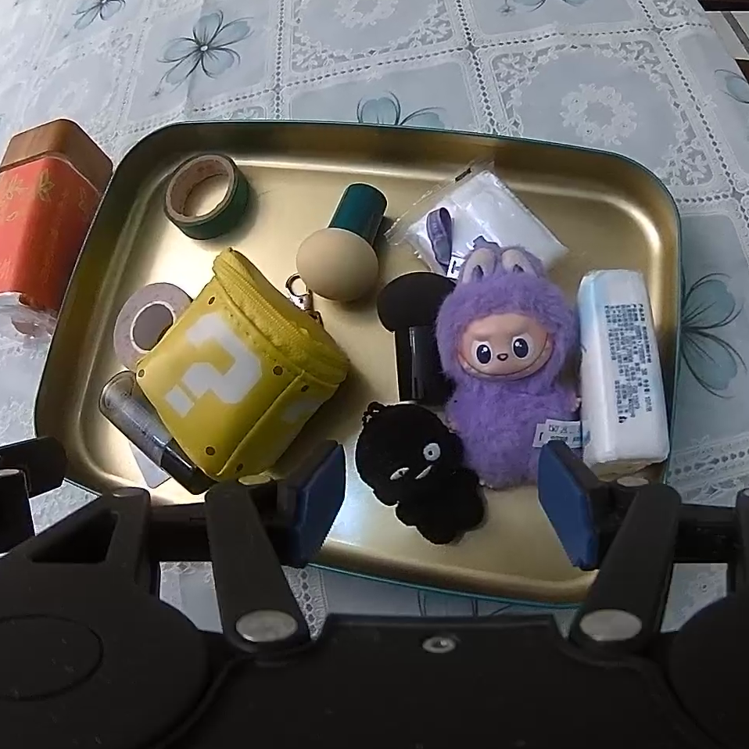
Going by the picture alone, is the black plush toy up or down from the beige egg-shaped sponge? One word. Format: JSON
Answer: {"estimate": "down"}
How far should the beige egg-shaped sponge at (338,265) move left/right, up/down and forward/back, in the camera's frame, to reach where the purple plush doll at (507,328) is? Answer in cm. Positive means right and down and forward. Format: JSON
Answer: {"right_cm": 7.1, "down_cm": 2.8, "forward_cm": -3.9}
To reach the gold metal tray at (602,205), does the beige egg-shaped sponge need to go left or right, judging by the image? Format: JSON
Answer: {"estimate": "right"}
Which direction on screen, down or up, brings the gold metal tray at (602,205) to the purple plush doll? Format: JSON
Answer: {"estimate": "down"}
To get the white tissue pack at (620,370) to the horizontal middle of the wrist-camera image, which way does it need to be moved sideways? Format: JSON
Answer: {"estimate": "left"}
In the picture, would the white tissue pack be moved right or left to get to the black plush toy? Format: JSON
Answer: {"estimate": "left"}
Does the beige egg-shaped sponge span less than 7 centimeters in width? Format: JSON
Answer: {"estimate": true}
